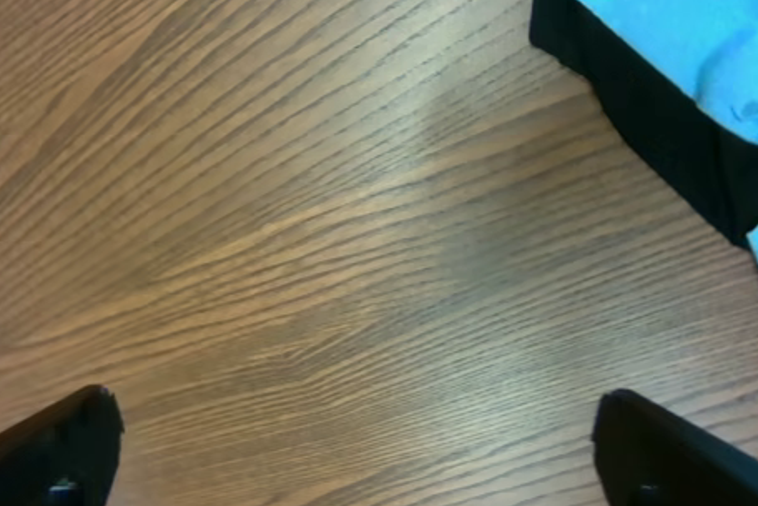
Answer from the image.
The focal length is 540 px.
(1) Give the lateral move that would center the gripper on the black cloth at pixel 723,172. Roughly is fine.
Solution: Best guess: 6 inches to the right.
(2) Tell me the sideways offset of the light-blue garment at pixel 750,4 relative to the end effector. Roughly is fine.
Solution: I'd say 6 inches to the right.
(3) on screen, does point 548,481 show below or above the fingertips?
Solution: In the image, point 548,481 is below the fingertips.
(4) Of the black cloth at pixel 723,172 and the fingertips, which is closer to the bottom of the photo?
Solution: The fingertips are nearer the bottom of the photo than the black cloth at pixel 723,172.
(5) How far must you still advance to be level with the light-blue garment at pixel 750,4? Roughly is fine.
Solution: 6 inches or so.
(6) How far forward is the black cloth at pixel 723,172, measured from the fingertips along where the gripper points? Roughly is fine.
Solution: I'd say 5 inches.
